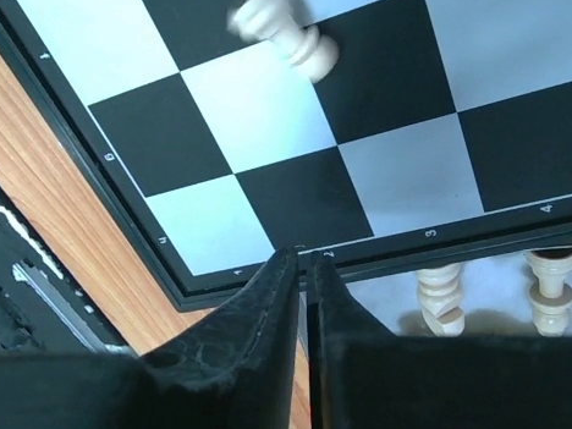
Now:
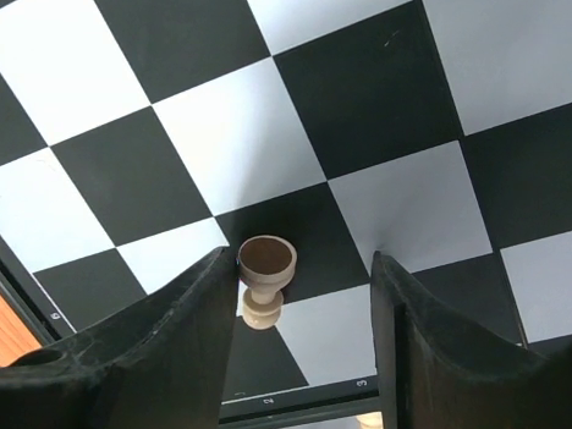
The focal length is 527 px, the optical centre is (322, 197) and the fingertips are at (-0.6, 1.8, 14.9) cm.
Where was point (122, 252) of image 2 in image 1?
[186, 79]
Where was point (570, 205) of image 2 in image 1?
out of view
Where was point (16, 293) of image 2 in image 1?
[74, 135]
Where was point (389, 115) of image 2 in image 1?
out of view
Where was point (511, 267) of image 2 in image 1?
out of view
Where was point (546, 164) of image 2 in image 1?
out of view
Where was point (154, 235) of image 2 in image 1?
[217, 58]
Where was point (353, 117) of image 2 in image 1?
out of view
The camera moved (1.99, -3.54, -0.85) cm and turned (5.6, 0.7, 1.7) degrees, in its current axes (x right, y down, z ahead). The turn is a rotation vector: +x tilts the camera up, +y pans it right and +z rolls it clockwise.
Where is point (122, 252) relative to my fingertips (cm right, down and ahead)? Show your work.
Match in image 1: (186, 79)
Lens distortion: small
Corrected for the turn = (186, 79) rotated by (-5.6, -0.7, -1.7) degrees = (179, 136)
Shift in y = 136 - 252 = -116 px
Pixels from centre = 136 - 197 = -61 px
Depth = (focal length × move down - pixels from centre × move ahead) / shift = (527 × (-3.54) - (-61) × (-0.85)) / (-116) = (-1865.58 - 51.85) / (-116) = -1917.43 / (-116) = 16.5 cm
Right of the camera = (x - centre x) × depth / focal length = (122 - 322) × 16.5 / 527 = -6.3 cm
Down from the camera = (y - centre y) × depth / focal length = (252 - 197) × 16.5 / 527 = 1.7 cm
Offset = (right, down, depth) - fingertips = (-6.3, 1.7, 16.5) - (-0.6, 1.8, 14.9) = (-5.7, -0.1, 1.6) cm
Between the fingers? no
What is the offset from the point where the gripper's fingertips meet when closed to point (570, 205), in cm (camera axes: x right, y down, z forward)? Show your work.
Match in image 1: out of view, so can't triangulate
Depth by eye ≈ 13.6 cm
Right of the camera = (x - centre x) × depth / focal length = (570 - 322) × 13.6 / 527 = 6.4 cm
Down from the camera = (y - centre y) × depth / focal length = (205 - 197) × 13.6 / 527 = 0.2 cm
Offset = (right, down, depth) - fingertips = (6.4, 0.2, 13.6) - (-0.6, 1.8, 14.9) = (7.0, -1.6, -1.3) cm
Between the fingers? no
